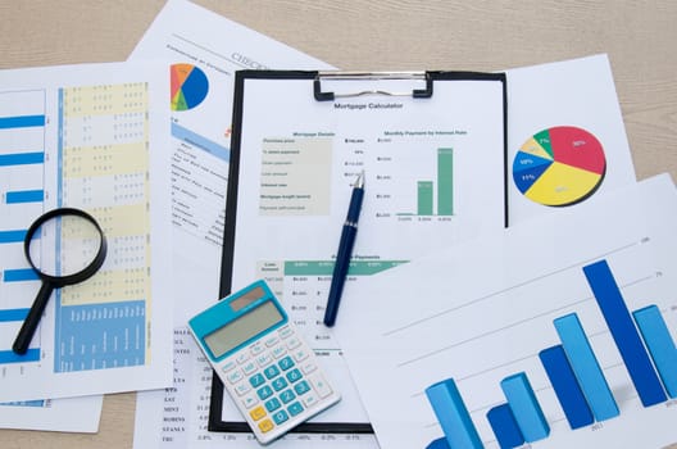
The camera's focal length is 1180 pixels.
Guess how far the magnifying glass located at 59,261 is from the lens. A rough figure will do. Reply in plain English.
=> It's about 99 cm away.
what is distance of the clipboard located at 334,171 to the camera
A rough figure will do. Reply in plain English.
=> It's 101 cm away.
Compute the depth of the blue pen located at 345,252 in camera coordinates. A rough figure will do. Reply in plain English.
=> The blue pen located at 345,252 sits about 98 cm away.
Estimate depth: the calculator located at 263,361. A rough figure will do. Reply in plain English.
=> The camera is 96 cm from the calculator located at 263,361.
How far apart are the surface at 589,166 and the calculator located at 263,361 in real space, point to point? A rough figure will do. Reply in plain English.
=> That's roughly 32 cm.
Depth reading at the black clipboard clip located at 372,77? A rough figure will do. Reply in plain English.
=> Around 102 cm.
